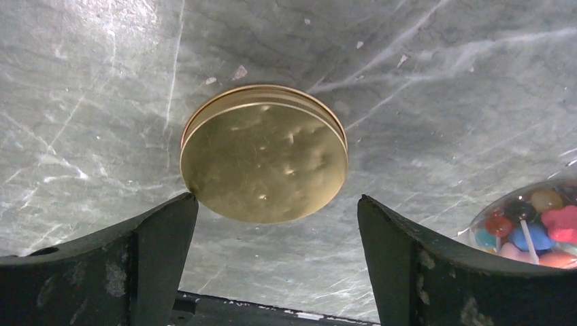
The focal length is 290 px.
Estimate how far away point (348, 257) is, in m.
0.230
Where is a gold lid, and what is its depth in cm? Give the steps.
Pixel: (265, 147)
Opposite edges: (180, 154), (347, 154)
Size in the image = 347 − 180 = 167 px
True size ≈ 7.6 cm
Depth = focal length × true size / size in the image = 290 × 7.6 / 167 = 13.2 cm
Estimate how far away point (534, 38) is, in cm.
11.8
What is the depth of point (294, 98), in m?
0.124
